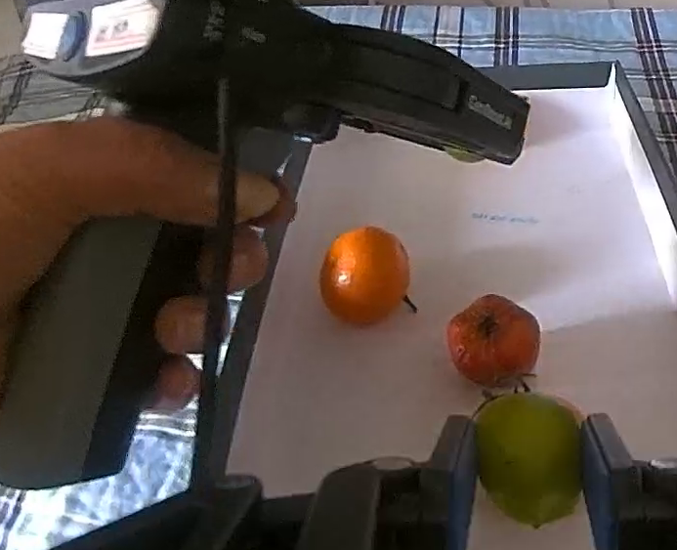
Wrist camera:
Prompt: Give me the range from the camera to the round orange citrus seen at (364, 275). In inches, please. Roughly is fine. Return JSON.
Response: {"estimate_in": 11}

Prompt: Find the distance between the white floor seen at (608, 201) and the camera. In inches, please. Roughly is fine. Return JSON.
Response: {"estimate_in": 13}

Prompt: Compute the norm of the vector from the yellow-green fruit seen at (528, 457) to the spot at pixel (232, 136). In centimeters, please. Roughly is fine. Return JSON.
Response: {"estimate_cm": 10}

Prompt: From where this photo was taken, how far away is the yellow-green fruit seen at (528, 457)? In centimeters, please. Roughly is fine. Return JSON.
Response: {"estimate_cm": 12}

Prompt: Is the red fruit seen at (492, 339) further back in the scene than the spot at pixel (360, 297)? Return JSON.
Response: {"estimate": false}

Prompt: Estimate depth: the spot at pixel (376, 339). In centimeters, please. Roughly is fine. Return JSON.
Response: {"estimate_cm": 30}

